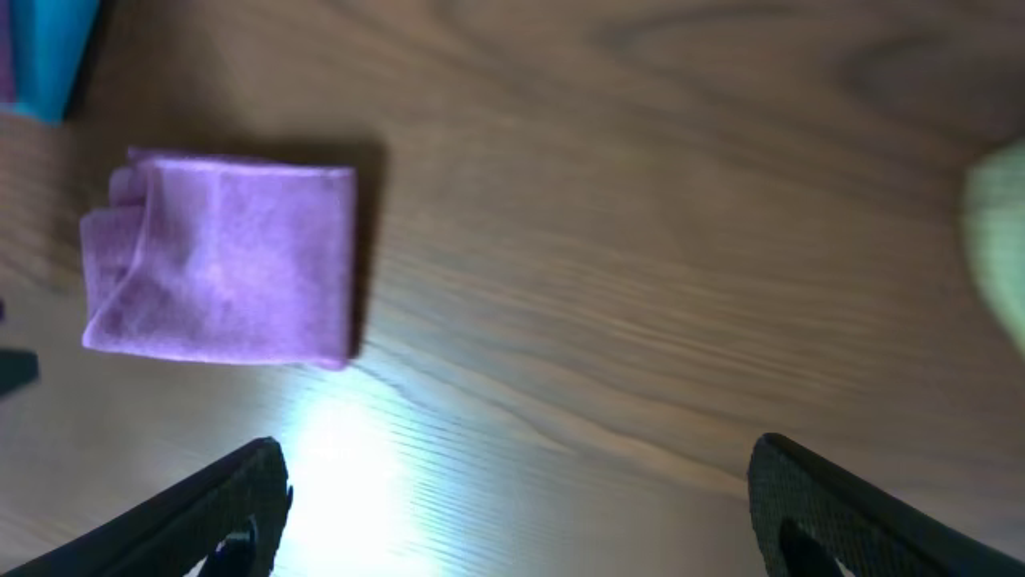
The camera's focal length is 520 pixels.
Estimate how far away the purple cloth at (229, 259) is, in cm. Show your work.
Real span: about 15.9 cm
Edges: (83, 251), (351, 266)
Span in pixels = sqrt((351 - 83)^2 + (266 - 251)^2) = 268 px
Depth = focal length * real span / span in pixels = 520 * 15.9 / 268 = 30.9 cm
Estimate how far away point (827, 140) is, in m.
0.298
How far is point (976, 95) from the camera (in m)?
0.289
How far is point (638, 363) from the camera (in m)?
0.316
